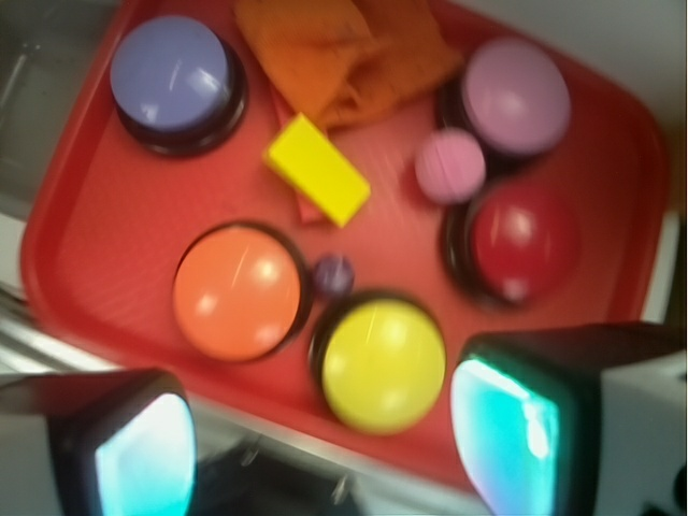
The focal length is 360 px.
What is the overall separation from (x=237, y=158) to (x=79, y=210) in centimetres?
11.0

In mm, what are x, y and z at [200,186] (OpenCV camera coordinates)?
(-82, -50, 228)

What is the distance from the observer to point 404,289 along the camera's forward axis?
232mm

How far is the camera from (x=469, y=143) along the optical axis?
20.4cm

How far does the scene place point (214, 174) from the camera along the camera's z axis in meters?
0.229

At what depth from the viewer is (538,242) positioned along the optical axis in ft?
0.682

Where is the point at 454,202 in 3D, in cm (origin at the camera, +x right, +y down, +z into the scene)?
(8.2, -3.9, 22.7)

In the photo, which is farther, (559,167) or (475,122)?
(559,167)

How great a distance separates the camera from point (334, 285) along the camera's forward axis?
0.209m

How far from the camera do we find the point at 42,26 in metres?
0.282

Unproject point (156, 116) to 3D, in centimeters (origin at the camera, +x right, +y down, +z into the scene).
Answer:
(-9.7, -8.4, 19.7)

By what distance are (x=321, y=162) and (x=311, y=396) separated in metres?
0.143

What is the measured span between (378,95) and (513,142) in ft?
0.290

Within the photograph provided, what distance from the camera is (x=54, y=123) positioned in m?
0.288

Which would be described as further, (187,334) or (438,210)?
(438,210)

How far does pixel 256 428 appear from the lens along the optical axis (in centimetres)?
21.8

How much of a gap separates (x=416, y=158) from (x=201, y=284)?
147 millimetres

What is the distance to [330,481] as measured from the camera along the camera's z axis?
0.212m

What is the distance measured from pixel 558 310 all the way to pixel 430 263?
9.9 cm

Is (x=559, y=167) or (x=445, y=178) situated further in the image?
(x=559, y=167)

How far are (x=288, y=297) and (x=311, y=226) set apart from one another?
5.4cm
